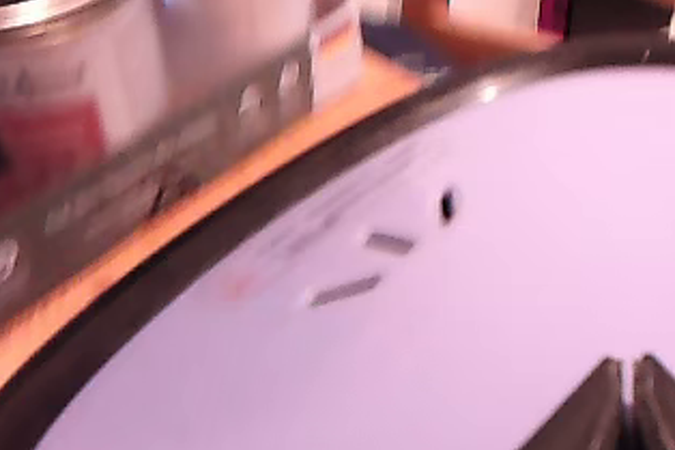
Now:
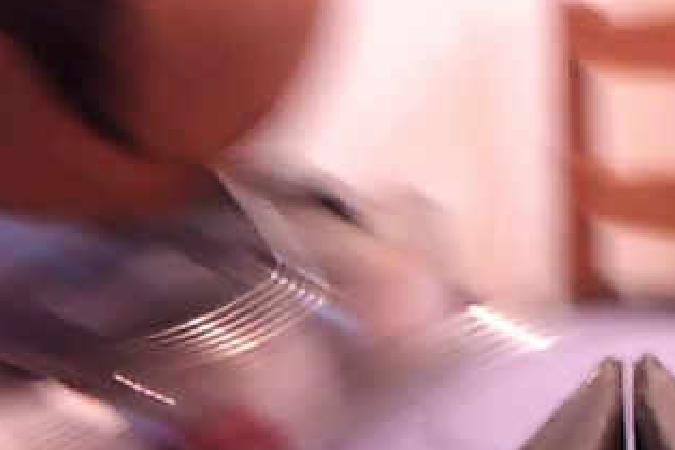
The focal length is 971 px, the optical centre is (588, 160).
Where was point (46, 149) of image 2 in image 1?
out of view
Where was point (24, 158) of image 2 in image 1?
out of view
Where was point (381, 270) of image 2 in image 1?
out of view
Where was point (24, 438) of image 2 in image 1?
out of view
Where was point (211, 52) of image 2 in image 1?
out of view
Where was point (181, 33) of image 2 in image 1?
out of view
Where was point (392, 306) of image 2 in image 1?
out of view
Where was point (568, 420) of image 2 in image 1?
on the gripper
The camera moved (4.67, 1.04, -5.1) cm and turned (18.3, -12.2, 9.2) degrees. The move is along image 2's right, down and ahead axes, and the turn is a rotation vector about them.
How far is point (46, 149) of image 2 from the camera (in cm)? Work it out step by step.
In image 1: out of view, so can't triangulate
Estimated depth ≈ 41.4 cm
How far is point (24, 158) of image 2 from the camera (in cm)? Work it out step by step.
In image 1: out of view, so can't triangulate
Estimated depth ≈ 41.6 cm
